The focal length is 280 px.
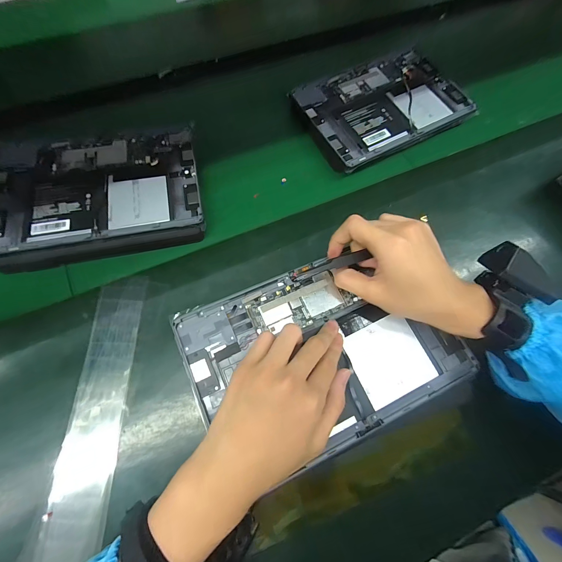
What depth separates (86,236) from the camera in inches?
13.24

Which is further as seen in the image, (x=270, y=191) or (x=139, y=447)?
(x=270, y=191)

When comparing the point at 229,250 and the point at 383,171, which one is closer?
the point at 229,250

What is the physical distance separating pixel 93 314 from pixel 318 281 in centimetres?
25.8

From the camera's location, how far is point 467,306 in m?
0.24

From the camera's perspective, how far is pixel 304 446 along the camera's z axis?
195mm

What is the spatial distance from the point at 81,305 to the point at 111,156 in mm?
209

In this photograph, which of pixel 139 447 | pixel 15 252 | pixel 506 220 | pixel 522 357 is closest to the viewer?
pixel 522 357

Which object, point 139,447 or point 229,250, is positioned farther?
point 229,250

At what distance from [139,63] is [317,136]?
733 millimetres

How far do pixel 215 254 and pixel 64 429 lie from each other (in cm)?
23.7

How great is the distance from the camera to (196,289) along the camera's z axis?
331 mm

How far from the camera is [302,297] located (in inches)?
11.13

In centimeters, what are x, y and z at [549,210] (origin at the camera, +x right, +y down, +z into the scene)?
(39.5, -10.3, 40.7)

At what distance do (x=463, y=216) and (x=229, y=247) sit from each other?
330mm

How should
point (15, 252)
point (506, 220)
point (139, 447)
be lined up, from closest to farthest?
point (139, 447), point (15, 252), point (506, 220)

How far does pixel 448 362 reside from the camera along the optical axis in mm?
273

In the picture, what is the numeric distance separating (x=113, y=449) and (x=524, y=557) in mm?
512

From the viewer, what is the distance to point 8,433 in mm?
277

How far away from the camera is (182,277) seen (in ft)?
1.09

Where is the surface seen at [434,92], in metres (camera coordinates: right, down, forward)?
(0.253, -0.311, 0.459)

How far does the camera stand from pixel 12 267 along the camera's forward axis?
1.074ft

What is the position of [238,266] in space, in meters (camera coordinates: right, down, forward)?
(-0.053, -0.018, 0.345)
